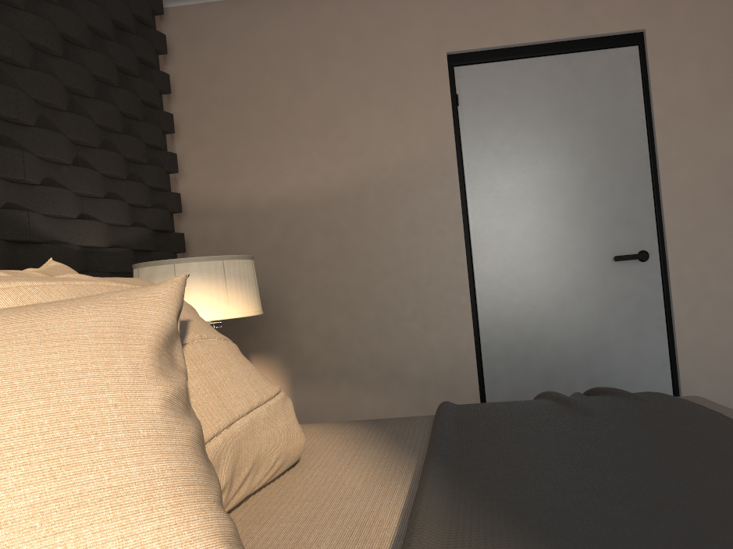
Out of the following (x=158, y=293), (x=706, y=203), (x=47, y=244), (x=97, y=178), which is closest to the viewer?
(x=158, y=293)

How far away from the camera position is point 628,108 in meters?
3.36

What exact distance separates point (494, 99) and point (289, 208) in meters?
1.20

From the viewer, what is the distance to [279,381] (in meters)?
3.62

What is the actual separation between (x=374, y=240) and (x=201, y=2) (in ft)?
5.06

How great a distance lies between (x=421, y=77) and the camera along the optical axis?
137 inches

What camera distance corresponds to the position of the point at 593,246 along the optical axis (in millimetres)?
3389

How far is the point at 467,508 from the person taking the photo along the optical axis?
0.92m

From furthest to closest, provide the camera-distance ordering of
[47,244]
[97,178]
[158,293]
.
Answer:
[97,178], [47,244], [158,293]

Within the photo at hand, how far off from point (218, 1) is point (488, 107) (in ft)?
4.95

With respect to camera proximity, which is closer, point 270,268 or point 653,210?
point 653,210

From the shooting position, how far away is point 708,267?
3239 mm

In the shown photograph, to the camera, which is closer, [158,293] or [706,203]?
[158,293]

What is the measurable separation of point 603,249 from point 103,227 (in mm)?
2297

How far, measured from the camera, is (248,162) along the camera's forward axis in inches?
144

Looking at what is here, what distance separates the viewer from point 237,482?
1057mm

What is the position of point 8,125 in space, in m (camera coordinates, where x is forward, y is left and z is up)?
(2.38, 1.16, 0.49)

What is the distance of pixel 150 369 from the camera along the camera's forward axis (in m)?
0.79

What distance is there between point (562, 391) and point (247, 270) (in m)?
1.76

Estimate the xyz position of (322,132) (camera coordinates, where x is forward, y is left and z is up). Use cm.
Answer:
(358, 22, 73)

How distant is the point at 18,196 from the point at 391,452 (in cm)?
168

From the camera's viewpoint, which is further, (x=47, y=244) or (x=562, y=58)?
(x=562, y=58)

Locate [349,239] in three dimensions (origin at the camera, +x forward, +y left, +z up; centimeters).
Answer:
(356, 9, 18)
